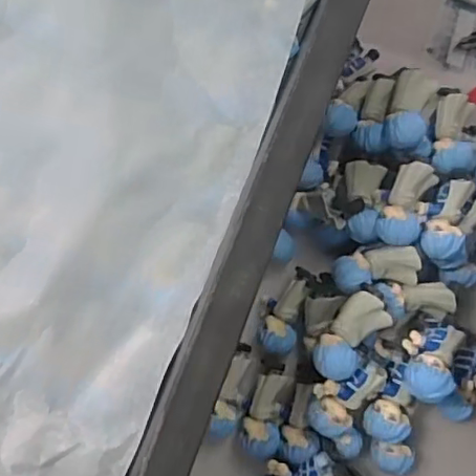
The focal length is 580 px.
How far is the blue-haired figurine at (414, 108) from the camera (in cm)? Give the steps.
Edges: (419, 69), (398, 158)
Physical size ~ 6.5 cm
Apparent size = sqrt((419 - 398)**2 + (158 - 69)**2) = 91 px
Depth = focal length * physical size / apparent size = 580 * 6.5 / 91 = 41.4 cm
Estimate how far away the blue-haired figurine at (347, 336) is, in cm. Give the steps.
Edges: (380, 298), (319, 375)
Physical size ~ 6.3 cm
Apparent size = sqrt((380 - 319)**2 + (375 - 298)**2) = 98 px
Depth = focal length * physical size / apparent size = 580 * 6.3 / 98 = 37.3 cm
